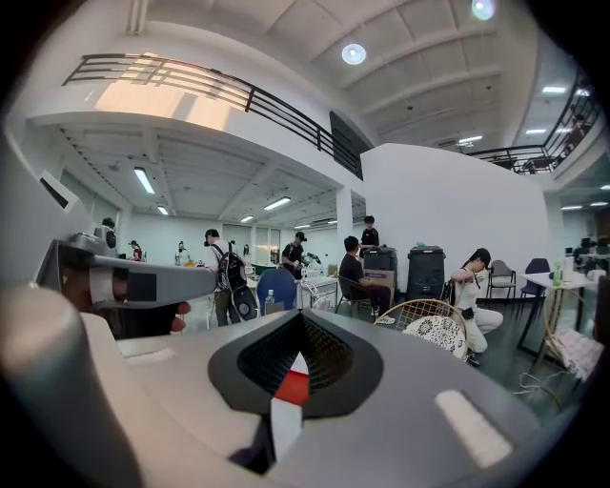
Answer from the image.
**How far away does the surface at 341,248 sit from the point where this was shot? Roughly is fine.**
around 9 feet

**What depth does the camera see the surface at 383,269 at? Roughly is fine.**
around 7 feet

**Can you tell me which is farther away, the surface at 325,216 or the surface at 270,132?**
the surface at 325,216

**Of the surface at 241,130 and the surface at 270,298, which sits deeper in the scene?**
the surface at 241,130

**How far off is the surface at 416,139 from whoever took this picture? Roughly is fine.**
around 13 feet

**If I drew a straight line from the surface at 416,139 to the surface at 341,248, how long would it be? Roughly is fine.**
around 18 feet

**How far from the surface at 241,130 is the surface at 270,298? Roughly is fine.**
around 6 feet

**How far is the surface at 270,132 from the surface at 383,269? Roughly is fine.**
around 9 feet

